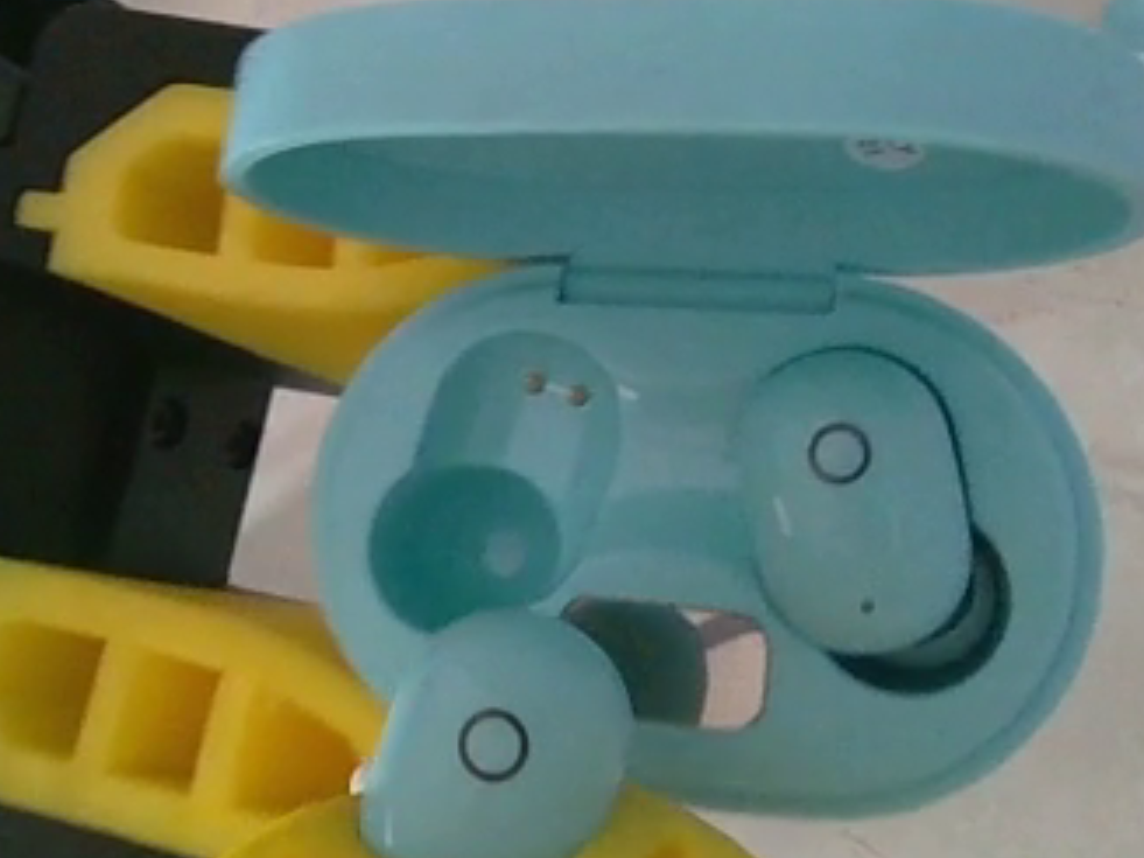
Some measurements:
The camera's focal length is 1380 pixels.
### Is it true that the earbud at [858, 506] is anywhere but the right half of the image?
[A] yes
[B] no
B

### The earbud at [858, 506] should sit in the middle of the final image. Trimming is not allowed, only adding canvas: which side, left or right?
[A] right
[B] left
A

